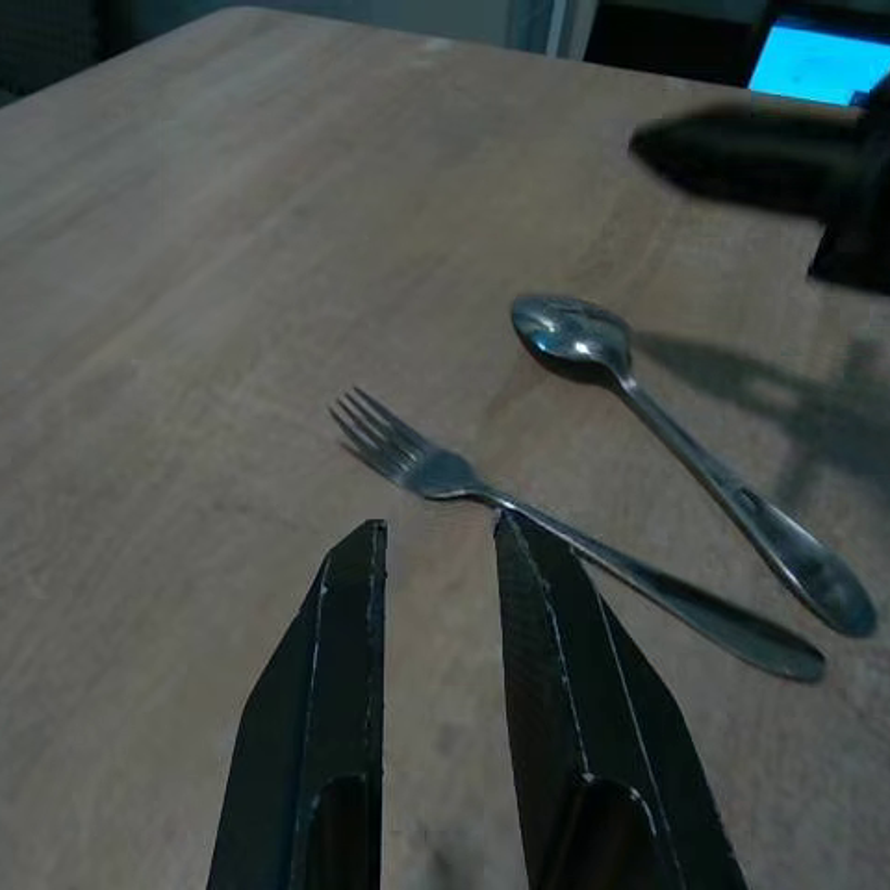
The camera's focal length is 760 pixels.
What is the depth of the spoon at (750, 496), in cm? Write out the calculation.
Real size ≈ 18.1 cm
Edges: (532, 295), (874, 611)
Size in pixels = √((874 - 532)² + (611 - 295)²) = 466 px
Distance from the camera = focal length × real size / size in pixels = 760 × 18.1 / 466 = 29.5 cm
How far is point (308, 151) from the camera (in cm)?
46.0
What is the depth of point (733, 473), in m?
0.269
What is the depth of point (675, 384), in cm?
30.4
